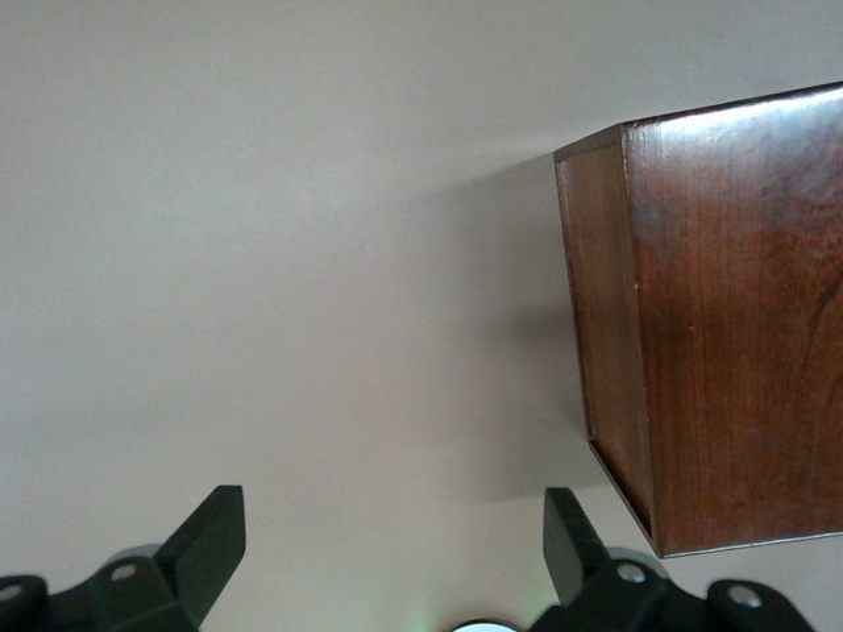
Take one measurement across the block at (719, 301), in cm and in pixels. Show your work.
Physical size ≈ 34.0 cm
Opposite edges: (697, 110), (748, 544)
Apparent size = √((748 - 697)² + (544 - 110)²) = 437 px
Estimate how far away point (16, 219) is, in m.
0.58
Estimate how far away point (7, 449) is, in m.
0.65
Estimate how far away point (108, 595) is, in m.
0.10
